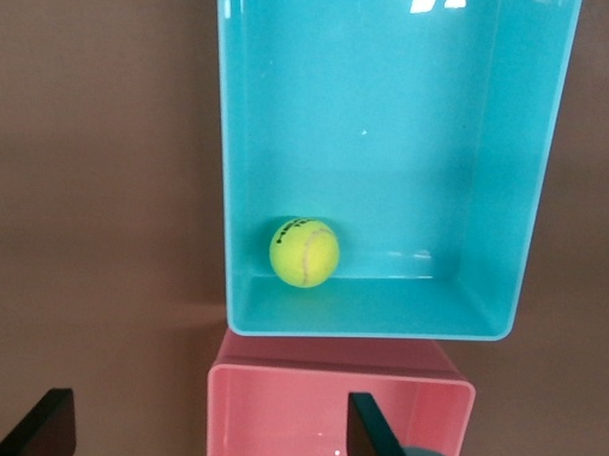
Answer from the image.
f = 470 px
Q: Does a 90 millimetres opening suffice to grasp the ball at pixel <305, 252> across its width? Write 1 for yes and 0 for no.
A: 1
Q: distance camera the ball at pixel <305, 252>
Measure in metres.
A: Approximately 0.421 metres.
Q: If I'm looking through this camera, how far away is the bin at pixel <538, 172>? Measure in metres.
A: Close to 0.349 metres.
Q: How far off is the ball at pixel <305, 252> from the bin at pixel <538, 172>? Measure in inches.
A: Around 7.6 inches, point to point.
